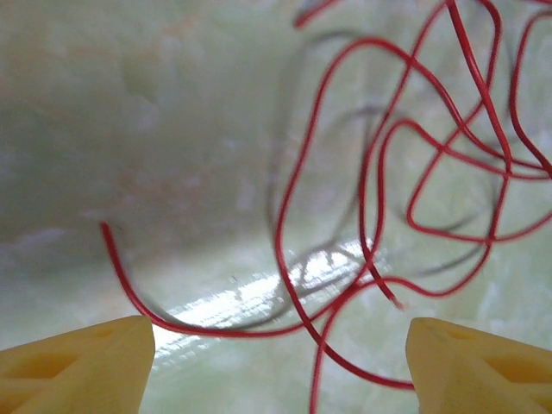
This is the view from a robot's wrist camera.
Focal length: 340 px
Is the camera more than 21 centimeters away from pixel (x=47, y=262)?

No.

For the log: distance between pixel (x=47, y=262) and pixel (x=410, y=40)? Answer in cm.

19.5 centimeters.

Pick the nearer of pixel (x=22, y=69) and pixel (x=440, y=108).

Pixel (x=22, y=69).

Is it more than 8 centimeters from the camera to pixel (x=312, y=203)?

Yes.

Less than 8 centimeters from the camera: is that where pixel (x=184, y=311) is?

No.

How far does the camera sit from pixel (x=410, y=40)? Answer in cm.

17.1 centimeters.

What distance separates pixel (x=260, y=92) from the camera? Answer in cm.

15.1 centimeters.

